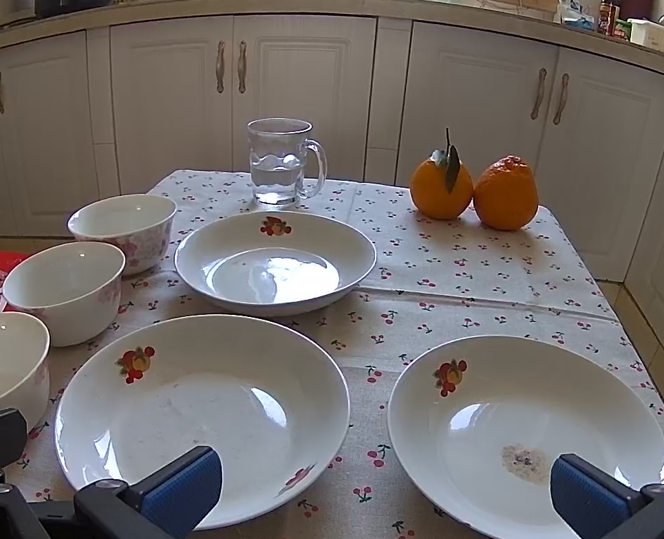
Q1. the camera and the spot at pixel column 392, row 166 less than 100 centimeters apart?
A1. no

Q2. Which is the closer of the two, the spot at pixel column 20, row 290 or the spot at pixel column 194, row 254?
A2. the spot at pixel column 20, row 290

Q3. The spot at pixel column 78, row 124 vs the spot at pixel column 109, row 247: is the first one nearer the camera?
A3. no

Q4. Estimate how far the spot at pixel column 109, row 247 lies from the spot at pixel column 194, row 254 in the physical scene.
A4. ~8.5 centimeters

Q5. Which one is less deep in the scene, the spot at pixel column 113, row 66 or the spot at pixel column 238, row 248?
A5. the spot at pixel column 238, row 248

